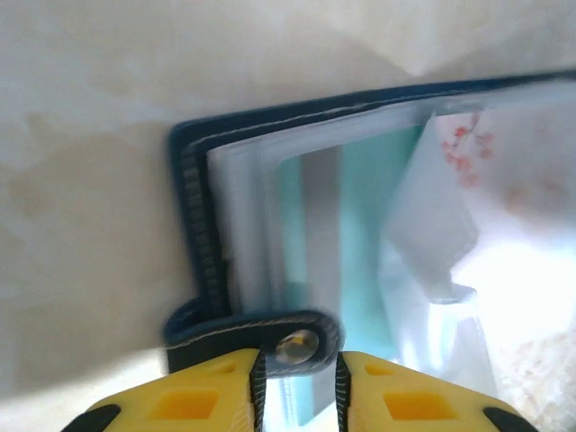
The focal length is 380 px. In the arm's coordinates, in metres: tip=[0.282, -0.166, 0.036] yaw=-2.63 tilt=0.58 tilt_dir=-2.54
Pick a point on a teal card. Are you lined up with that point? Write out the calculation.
Teal card: at (367, 238)
Where the gripper would land: (298, 365)
Error right in the image ≈ 0.036 m
Error up in the image ≈ 0.021 m
Image right, in the arm's axes = (cos(yaw), sin(yaw)) = (cos(-2.63), sin(-2.63)) = (-0.872, -0.490)
Image up, in the arm's axes = (-sin(yaw), cos(yaw)) = (0.490, -0.872)
Move = error right × image right + error up × image up = 0.036 × (-0.872, -0.490) + 0.021 × (0.490, -0.872) = (-0.021, -0.036) m
Target = tip + move = (0.282, -0.166) + (-0.021, -0.036) = (0.261, -0.202) m
Distance to move = √((-0.021)² + (-0.036)²) = 0.042 m
Lined up (within 0.02 m)? 0.042 ≥ 0.02, so no
